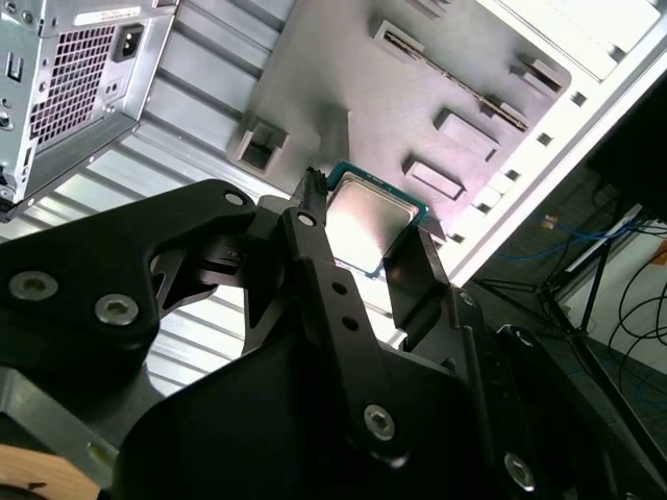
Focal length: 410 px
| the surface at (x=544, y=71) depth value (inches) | 12 |
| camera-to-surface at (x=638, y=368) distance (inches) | 65 |
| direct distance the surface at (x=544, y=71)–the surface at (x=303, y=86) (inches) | 7 |
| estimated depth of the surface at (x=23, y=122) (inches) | 7 |
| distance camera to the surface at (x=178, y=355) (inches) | 20 |
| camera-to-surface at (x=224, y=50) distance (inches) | 13 |
